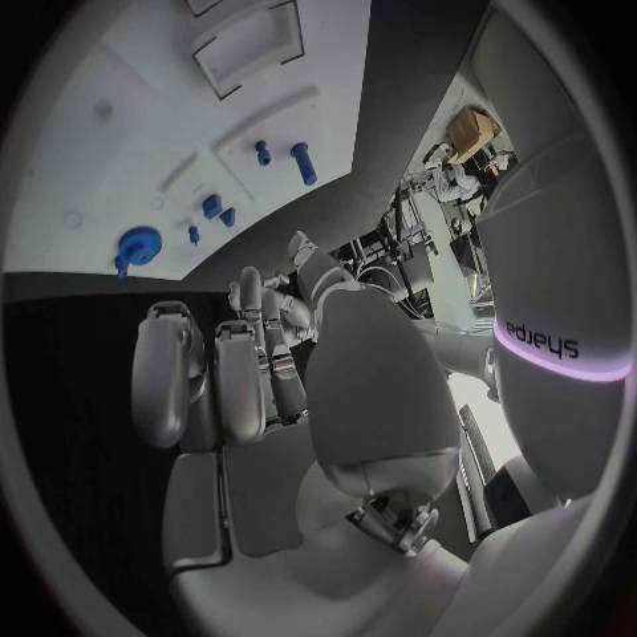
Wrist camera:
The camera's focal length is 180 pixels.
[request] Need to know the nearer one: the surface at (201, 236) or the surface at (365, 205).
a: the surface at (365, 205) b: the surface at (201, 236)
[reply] b
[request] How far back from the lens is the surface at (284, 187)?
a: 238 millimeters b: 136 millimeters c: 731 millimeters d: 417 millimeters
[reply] a
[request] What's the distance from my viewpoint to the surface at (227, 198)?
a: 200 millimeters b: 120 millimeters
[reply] a
